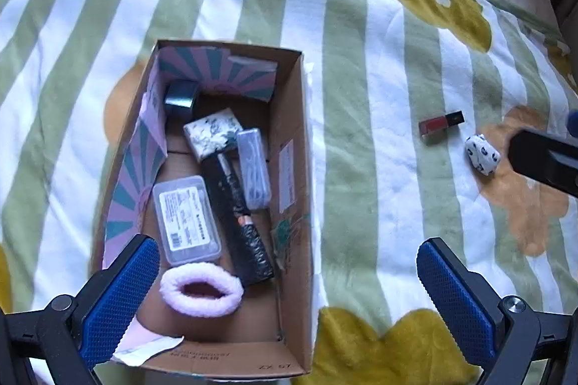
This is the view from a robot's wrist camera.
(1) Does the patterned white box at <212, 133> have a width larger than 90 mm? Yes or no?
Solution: No.
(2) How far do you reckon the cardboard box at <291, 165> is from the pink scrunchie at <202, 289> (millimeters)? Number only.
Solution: 151
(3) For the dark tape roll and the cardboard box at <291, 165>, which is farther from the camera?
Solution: dark tape roll
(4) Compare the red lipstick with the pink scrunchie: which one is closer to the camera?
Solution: pink scrunchie
